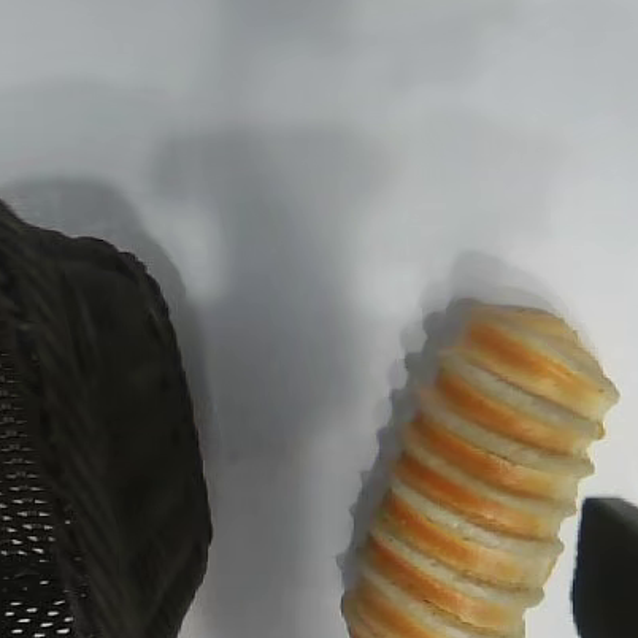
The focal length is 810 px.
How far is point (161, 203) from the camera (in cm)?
35.4
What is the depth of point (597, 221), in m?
0.283
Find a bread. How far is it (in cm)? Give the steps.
Location: (461, 553)
Opposite edges: (390, 478), (557, 539)
Apparent span = √((557 − 390)² + (539 − 478)²) = 178 px
Real span ≈ 5.6 cm
Distance from the camera = focal length × real span ÷ apparent span = 810 × 5.6 ÷ 178 = 25.5 cm
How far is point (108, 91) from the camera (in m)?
0.363
